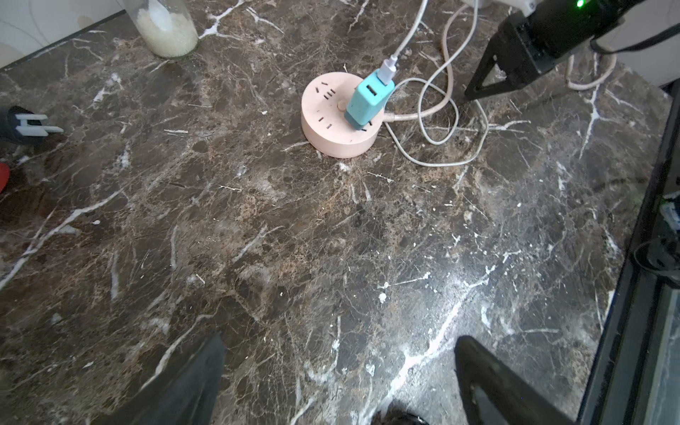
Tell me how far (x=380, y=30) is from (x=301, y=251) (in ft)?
1.153

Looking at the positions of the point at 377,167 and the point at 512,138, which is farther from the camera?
the point at 512,138

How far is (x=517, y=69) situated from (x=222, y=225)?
0.354 metres

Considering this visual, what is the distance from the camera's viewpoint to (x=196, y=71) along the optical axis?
0.312 metres

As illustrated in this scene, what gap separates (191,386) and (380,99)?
240 mm

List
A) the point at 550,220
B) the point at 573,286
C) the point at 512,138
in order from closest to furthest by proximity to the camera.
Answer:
1. the point at 573,286
2. the point at 550,220
3. the point at 512,138

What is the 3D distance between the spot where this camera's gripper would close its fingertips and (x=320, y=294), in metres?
0.154

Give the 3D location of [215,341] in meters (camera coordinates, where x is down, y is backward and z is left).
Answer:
(0.047, -0.091, 0.047)

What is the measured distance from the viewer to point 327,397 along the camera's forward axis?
8.59 inches

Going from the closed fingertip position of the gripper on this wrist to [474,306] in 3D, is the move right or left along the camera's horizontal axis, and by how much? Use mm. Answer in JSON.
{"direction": "right", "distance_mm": 150}

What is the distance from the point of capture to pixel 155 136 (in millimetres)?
276

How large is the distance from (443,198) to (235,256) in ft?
0.822

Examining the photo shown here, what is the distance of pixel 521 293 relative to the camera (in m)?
0.274

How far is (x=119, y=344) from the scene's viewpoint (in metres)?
0.211

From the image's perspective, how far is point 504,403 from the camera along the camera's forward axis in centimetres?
6.8

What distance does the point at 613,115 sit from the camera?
0.390 m

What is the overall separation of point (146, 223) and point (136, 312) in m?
0.081

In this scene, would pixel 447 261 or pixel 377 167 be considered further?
pixel 377 167

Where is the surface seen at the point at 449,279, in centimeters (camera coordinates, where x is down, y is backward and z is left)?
(7.1, -26.8, -12.5)

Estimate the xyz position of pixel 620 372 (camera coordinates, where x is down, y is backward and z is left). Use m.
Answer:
(0.164, -0.259, -0.308)

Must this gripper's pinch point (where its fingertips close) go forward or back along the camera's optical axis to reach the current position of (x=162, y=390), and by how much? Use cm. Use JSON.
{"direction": "back", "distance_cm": 2.9}

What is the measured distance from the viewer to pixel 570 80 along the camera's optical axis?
1.303 ft

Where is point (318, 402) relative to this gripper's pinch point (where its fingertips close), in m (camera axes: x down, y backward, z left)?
(0.111, -0.121, 0.017)

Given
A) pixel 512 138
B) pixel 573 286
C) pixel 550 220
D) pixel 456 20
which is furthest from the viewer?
pixel 456 20

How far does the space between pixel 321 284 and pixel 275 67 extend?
0.918ft

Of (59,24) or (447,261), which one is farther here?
(59,24)

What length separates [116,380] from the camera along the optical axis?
0.663 feet
